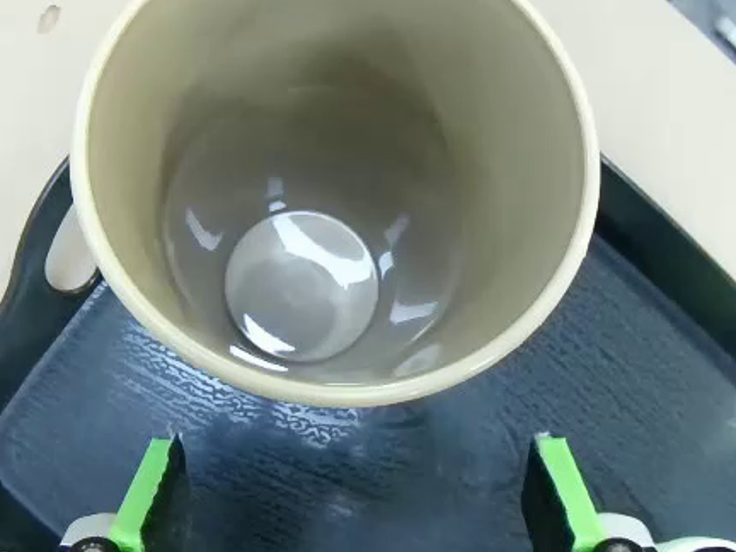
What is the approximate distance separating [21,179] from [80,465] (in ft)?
0.415

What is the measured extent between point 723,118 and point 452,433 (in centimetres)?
23.6

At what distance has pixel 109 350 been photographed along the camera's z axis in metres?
0.234

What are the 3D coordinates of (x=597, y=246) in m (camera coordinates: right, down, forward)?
(0.108, -0.014, 0.277)

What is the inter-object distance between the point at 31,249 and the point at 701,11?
161.5 cm

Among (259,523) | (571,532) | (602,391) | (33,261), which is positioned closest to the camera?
(571,532)

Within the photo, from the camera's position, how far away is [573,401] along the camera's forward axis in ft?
0.860

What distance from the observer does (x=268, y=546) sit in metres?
0.232

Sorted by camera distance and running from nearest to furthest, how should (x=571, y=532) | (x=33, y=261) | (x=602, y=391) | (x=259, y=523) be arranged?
(x=571, y=532) < (x=33, y=261) < (x=259, y=523) < (x=602, y=391)

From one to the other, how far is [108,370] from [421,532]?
145 mm

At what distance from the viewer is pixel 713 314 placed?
0.272 metres

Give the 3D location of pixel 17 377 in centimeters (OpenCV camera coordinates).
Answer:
(-14.3, 4.2, 22.3)

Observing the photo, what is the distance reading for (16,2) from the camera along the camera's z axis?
0.253 metres

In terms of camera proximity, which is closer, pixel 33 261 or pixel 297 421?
pixel 33 261

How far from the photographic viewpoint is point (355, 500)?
0.240 meters

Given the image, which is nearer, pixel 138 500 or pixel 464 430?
pixel 138 500

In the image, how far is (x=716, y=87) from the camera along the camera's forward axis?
1.016 feet

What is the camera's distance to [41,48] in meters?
0.252

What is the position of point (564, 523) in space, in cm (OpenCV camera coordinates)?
(3.6, 4.5, 10.2)

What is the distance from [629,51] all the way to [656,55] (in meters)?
0.019

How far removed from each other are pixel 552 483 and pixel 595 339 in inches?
6.76

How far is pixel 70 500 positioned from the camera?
0.222 meters

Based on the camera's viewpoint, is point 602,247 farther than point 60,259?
Yes
